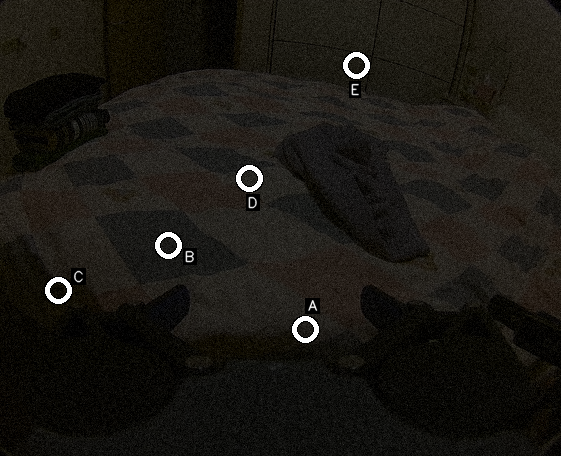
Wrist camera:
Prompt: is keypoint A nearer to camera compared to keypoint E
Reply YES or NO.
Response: YES

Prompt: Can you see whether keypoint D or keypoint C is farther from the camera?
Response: keypoint D

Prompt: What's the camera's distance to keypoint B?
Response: 0.320 m

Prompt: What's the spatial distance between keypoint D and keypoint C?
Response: 0.382 m

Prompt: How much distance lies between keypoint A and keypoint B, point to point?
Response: 0.198 m

